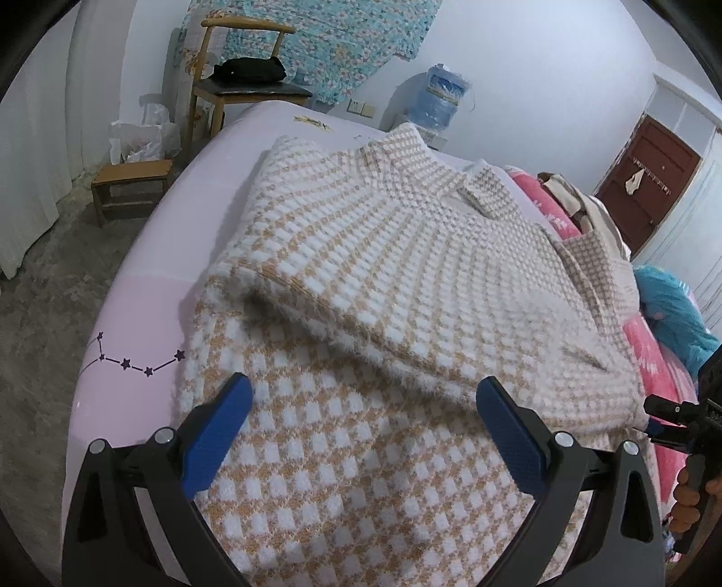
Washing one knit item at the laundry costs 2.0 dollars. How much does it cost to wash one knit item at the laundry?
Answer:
It costs 2.0 dollars.
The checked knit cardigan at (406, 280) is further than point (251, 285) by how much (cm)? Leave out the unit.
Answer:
4.9
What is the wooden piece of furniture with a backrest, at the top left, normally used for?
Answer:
Sitting on
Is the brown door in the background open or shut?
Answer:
Shut
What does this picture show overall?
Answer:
A tan and white checked knit garment lies spread on a bed in front of a black gripper, with a chair, a water jug and a door in the room behind.
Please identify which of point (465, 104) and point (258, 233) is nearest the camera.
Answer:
point (258, 233)
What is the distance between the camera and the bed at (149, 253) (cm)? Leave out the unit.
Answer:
13.1
